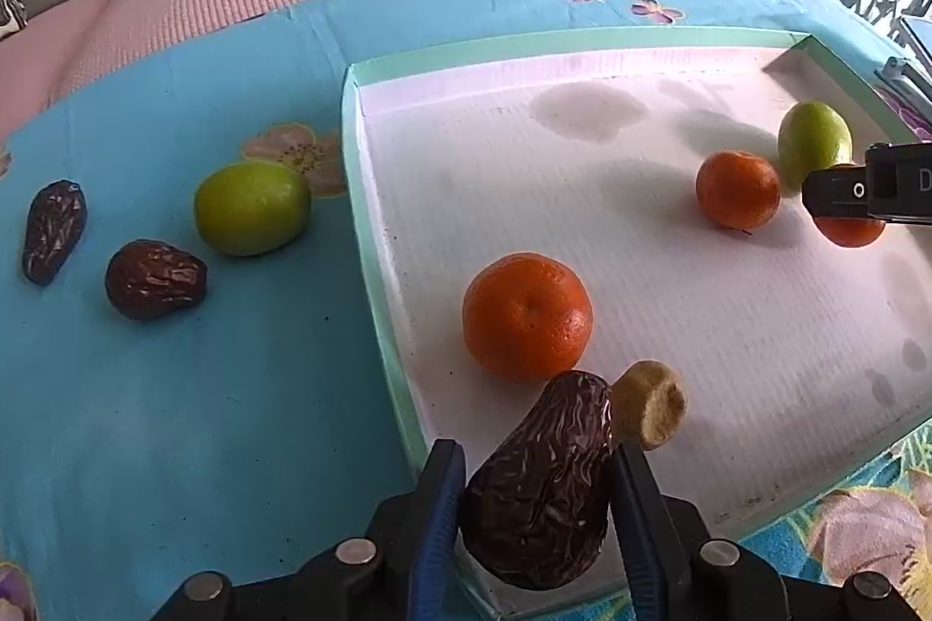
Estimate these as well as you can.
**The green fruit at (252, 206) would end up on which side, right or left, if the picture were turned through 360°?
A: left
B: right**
A

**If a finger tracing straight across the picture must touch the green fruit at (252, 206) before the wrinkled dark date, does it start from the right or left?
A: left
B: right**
A

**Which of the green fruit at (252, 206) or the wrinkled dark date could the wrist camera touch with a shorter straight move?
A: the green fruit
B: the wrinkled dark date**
B

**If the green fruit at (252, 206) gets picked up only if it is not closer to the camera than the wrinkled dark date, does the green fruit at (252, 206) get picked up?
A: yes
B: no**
A

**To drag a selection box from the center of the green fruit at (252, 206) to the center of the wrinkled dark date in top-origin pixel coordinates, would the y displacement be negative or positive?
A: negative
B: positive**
B

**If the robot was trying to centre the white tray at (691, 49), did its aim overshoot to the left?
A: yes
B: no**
A

